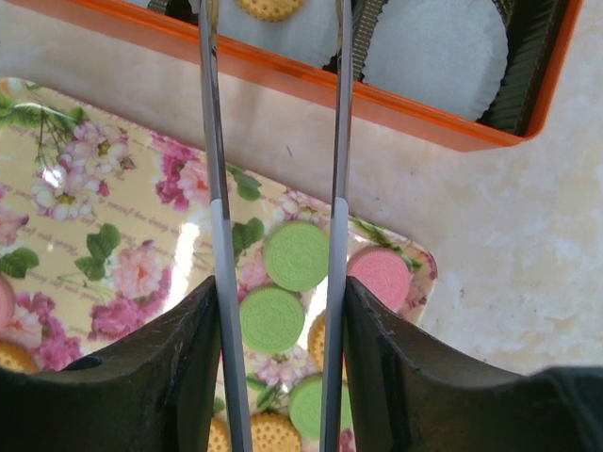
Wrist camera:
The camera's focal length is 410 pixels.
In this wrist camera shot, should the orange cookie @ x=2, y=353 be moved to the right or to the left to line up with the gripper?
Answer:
right
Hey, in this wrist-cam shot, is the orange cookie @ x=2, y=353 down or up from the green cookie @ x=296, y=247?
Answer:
down
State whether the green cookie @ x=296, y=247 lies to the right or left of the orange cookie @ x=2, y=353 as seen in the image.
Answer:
right
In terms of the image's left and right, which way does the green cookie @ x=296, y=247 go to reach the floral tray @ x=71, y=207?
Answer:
left
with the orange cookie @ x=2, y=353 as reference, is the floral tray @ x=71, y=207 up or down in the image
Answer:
up
